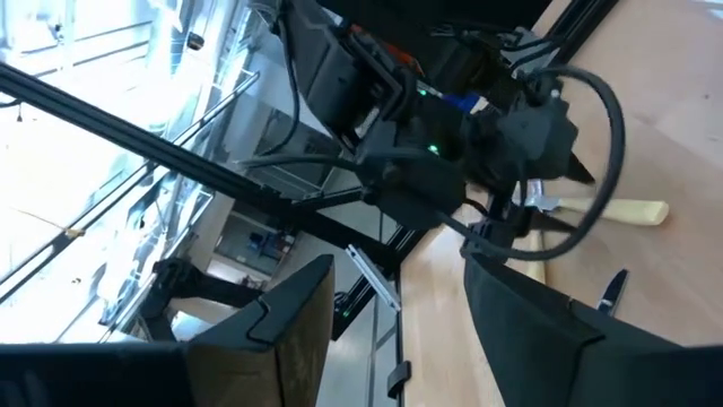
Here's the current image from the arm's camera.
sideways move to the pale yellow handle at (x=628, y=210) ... right: 215 millimetres
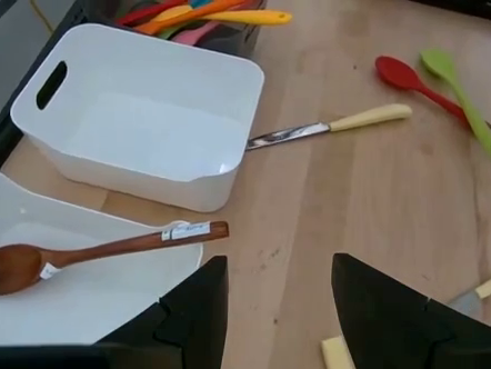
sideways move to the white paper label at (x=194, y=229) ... left: 44 millimetres
